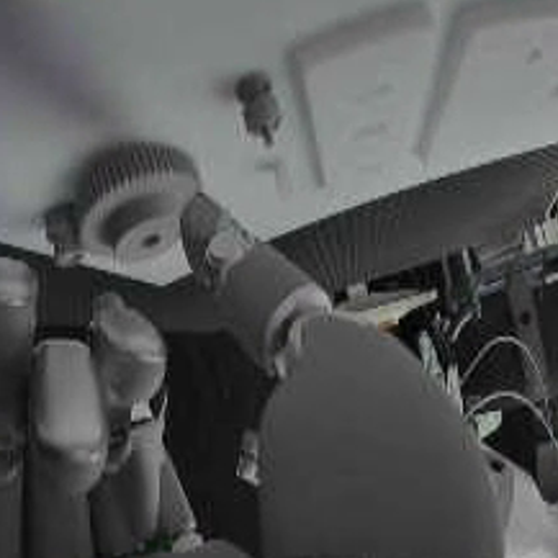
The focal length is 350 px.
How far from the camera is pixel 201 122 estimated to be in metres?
0.13

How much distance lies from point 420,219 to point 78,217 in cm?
34.1

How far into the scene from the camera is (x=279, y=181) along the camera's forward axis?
0.625ft

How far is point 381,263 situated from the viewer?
546mm

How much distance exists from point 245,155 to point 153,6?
3.48 inches

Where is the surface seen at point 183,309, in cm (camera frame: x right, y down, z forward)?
(-12.7, 3.2, 45.2)

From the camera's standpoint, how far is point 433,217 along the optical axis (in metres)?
0.38

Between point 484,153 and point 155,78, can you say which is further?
point 484,153

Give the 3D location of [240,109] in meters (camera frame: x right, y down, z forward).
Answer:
(-0.014, -0.055, 0.134)

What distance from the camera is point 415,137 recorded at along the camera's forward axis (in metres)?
0.19

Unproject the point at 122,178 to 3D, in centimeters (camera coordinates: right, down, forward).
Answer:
(-6.0, -3.3, 12.4)

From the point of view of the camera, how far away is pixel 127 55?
9.2 centimetres

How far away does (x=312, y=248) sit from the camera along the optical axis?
14.31 inches

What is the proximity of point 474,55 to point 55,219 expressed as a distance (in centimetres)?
19.1

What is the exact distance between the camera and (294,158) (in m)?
0.18

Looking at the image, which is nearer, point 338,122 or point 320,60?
point 320,60

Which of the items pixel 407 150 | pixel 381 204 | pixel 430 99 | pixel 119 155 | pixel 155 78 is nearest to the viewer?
pixel 155 78

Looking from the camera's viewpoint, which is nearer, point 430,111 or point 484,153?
point 430,111

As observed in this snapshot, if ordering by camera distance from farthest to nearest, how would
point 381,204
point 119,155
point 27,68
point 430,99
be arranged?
point 381,204, point 430,99, point 119,155, point 27,68

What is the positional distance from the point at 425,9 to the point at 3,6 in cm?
12.8

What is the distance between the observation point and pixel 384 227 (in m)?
0.36

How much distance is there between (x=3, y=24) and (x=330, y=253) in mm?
369

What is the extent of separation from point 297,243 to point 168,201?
0.20m
